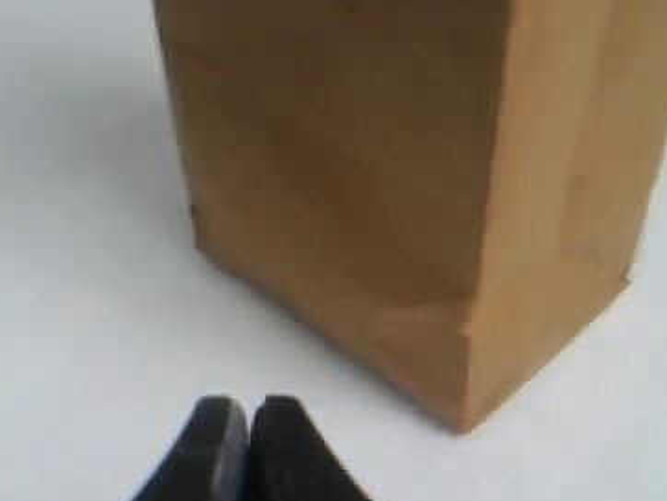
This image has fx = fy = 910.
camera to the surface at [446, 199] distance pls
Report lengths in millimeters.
around 361 mm
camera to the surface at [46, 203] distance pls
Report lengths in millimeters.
around 600 mm
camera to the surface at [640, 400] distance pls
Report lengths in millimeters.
around 466 mm
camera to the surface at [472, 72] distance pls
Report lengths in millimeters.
around 318 mm
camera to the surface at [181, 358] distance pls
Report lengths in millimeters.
around 495 mm
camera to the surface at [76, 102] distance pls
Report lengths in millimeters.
around 689 mm
